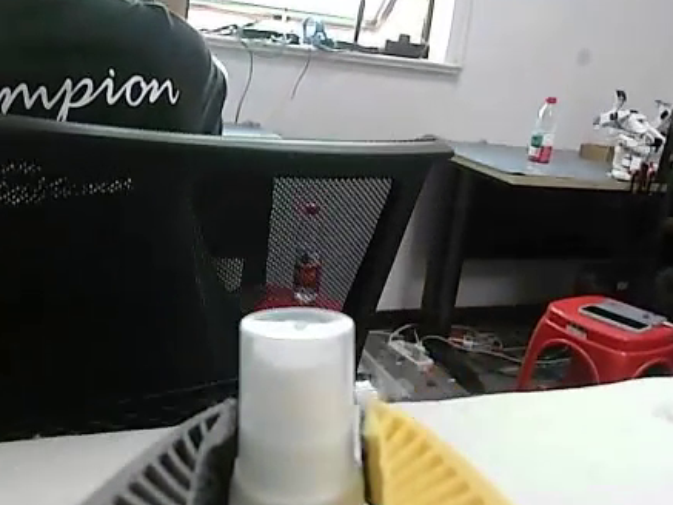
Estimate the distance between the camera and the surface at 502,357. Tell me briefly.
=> It's 2.35 meters away.
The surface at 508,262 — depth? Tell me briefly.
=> I'd estimate 2.52 meters.
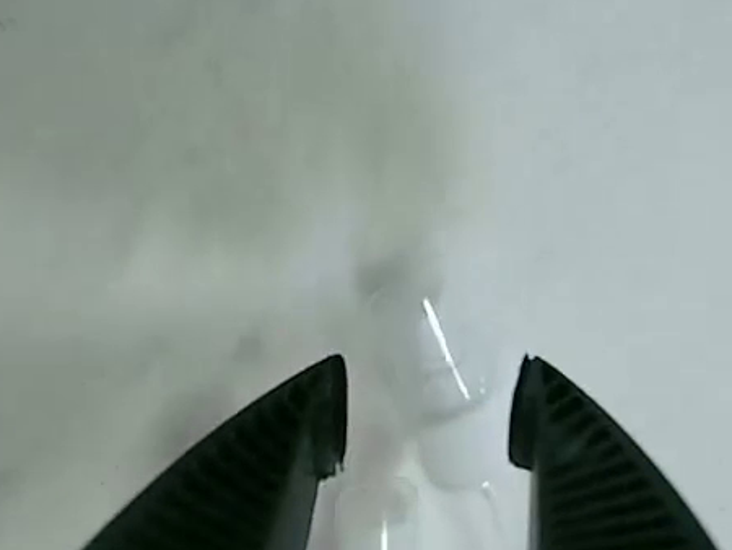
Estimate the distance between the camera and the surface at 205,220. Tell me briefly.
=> It's 0.15 meters away.
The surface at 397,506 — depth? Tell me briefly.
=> I'd estimate 0.17 meters.
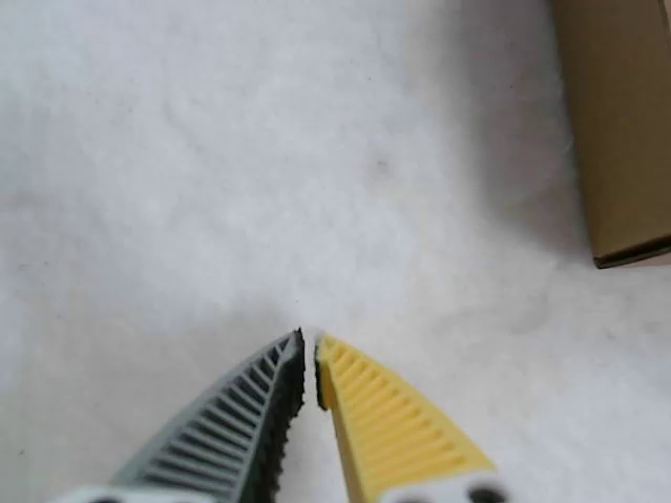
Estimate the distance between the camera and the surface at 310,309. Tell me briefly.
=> It's 0.15 meters away.
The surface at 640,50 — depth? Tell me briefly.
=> I'd estimate 0.11 meters.
